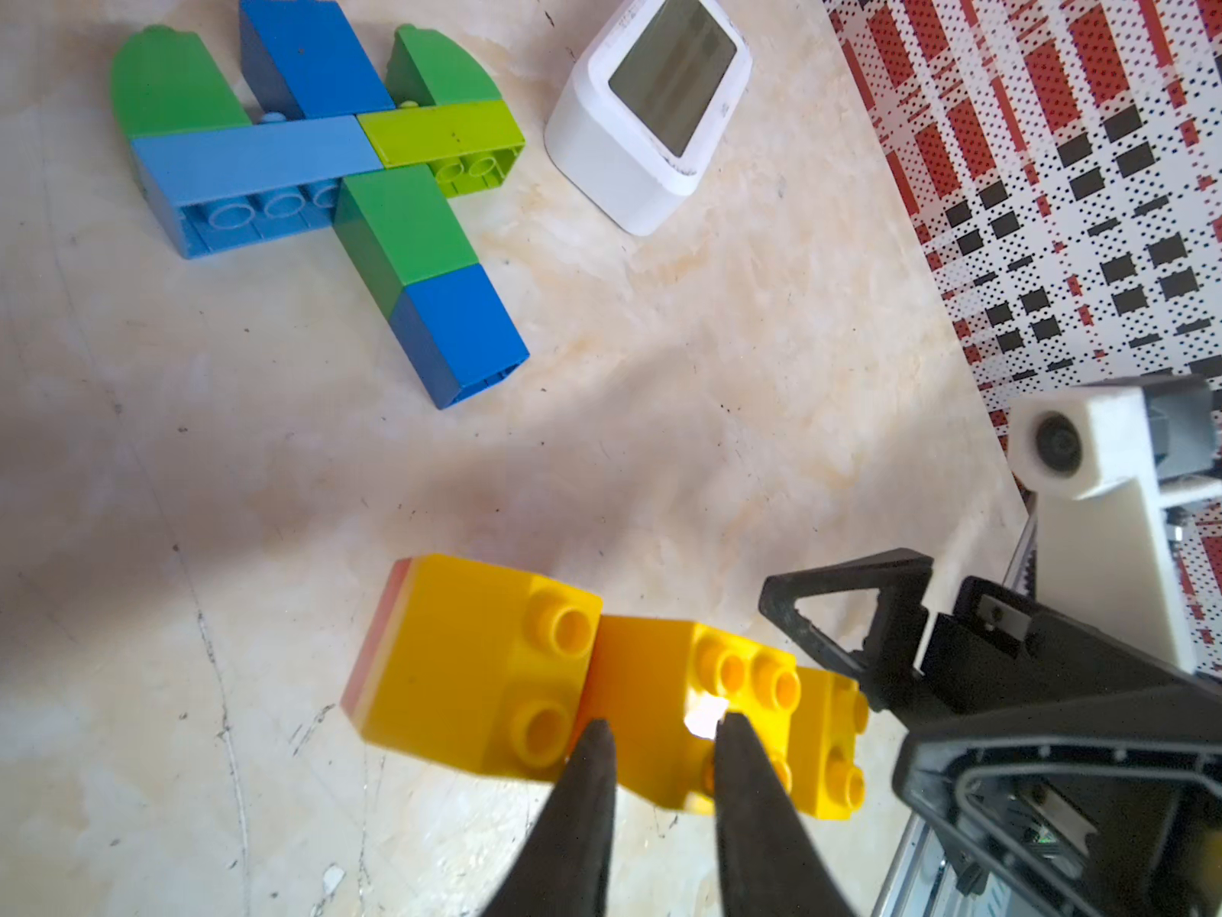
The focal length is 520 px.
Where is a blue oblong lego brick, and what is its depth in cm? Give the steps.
Position in the image: (202, 166)
Edges: (253, 125), (261, 192)
Apparent size = √((261 − 253)² + (192 − 125)²) = 67 px
Real size ≈ 2.0 cm
Distance from the camera = focal length × real size / apparent size = 520 × 2.0 / 67 = 15.5 cm
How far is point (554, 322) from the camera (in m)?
0.252
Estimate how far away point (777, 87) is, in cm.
41.6
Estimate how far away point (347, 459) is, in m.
0.190
